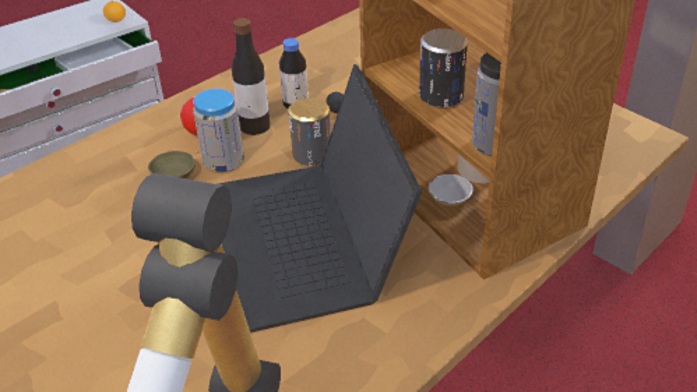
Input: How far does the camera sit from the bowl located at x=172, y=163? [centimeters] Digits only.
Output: 159
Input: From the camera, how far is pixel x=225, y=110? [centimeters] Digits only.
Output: 150
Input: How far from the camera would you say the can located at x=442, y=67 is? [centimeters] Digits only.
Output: 130
